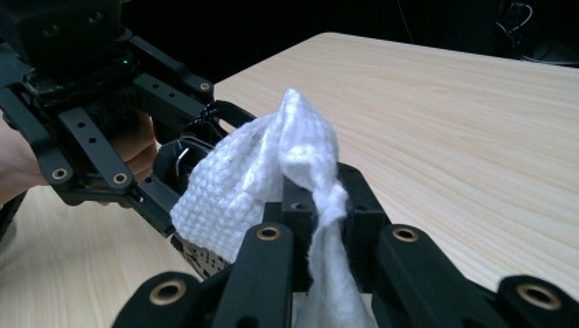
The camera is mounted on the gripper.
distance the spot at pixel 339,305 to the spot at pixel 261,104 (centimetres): 37.9
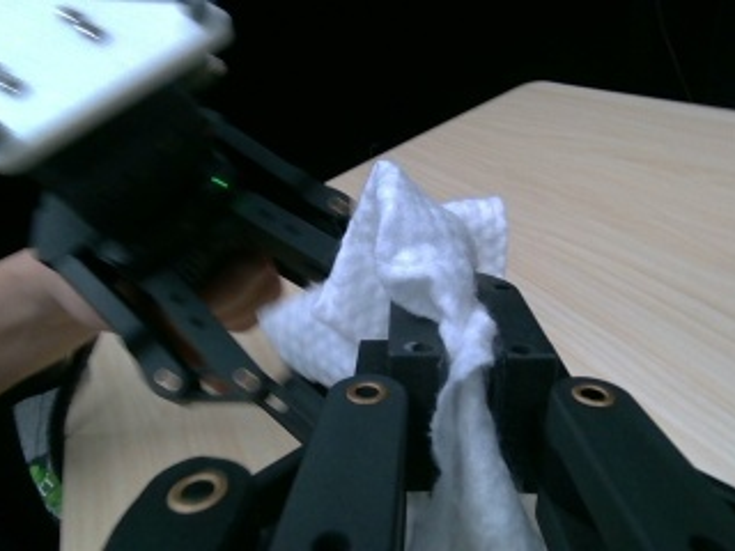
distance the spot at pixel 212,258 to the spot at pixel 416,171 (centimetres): 37.2
